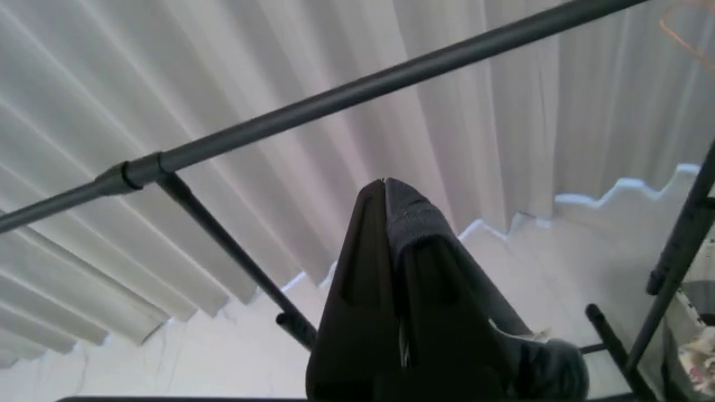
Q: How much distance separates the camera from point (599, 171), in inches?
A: 52.5in
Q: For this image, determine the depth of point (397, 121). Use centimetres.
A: 116.8cm
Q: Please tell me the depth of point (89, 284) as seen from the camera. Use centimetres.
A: 151.8cm
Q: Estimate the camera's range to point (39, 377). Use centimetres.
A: 179.6cm
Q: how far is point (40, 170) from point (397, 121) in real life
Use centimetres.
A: 111.0cm
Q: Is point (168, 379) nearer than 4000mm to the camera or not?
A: Yes
